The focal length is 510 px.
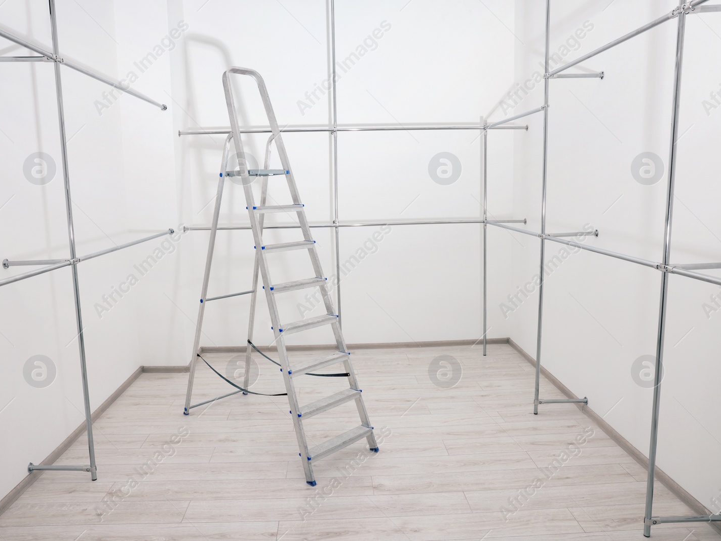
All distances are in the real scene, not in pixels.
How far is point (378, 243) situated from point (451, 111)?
3.71 ft

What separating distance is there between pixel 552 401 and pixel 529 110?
2000 mm

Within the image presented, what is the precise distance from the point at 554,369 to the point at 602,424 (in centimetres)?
64

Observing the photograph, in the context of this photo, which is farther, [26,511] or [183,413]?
[183,413]

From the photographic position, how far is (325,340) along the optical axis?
4.10 m

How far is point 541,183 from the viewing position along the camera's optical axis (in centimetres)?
324

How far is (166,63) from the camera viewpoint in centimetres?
332

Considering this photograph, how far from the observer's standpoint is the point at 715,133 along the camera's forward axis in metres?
1.89

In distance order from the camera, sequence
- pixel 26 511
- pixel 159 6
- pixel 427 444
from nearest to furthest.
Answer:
pixel 26 511 → pixel 427 444 → pixel 159 6

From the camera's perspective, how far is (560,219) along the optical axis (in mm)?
3137

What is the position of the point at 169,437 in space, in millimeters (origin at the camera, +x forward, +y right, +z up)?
(2674, -1006, -880)

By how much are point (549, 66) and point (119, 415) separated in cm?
320

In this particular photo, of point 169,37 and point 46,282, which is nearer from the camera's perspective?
point 46,282

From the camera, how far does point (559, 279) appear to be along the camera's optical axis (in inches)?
124

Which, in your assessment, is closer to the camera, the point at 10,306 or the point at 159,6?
the point at 10,306

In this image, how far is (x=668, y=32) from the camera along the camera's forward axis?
2128mm

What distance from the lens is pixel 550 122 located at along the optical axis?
3.23m

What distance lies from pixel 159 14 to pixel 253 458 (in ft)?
9.21

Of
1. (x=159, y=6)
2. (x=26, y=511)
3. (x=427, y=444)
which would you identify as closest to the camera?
(x=26, y=511)

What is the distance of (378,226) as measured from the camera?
3930 millimetres

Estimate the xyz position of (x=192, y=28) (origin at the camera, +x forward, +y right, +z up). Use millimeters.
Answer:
(3642, -1205, 1739)

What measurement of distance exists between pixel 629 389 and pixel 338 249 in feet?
6.25

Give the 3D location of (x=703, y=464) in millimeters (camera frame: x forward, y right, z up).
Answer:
(1978, 1291, -731)
